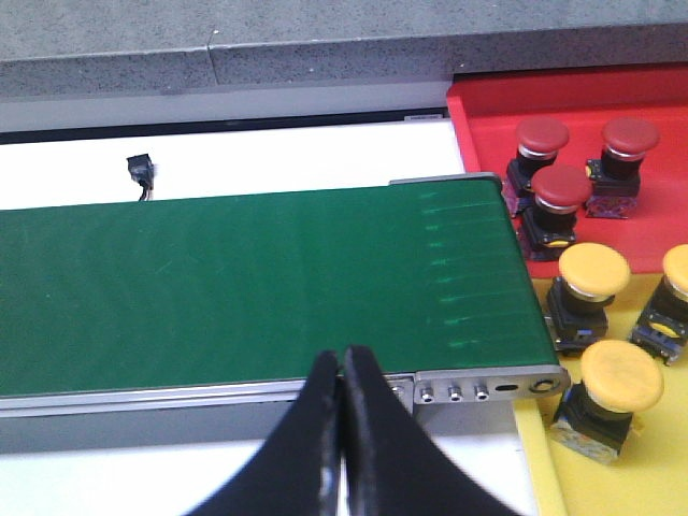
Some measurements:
Query: Which lies at the greater depth: the spot at pixel (393,404) or the spot at pixel (687,342)?
Result: spot at pixel (687,342)
Query: Quick one: depth of the spot at pixel (199,39), in millimeters? Digits only.
Result: 483
Query: How much distance lies between the spot at pixel (541,300) and the spot at pixel (199,39), point to point, in millimeters? Digits only.
Result: 367
Query: Depth of the spot at pixel (72,370) from the viewer, in millimeters? Digits only.
Result: 293
Query: What distance is the spot at pixel (298,417) from the camera at, in millimeters? Digits only.
Result: 84
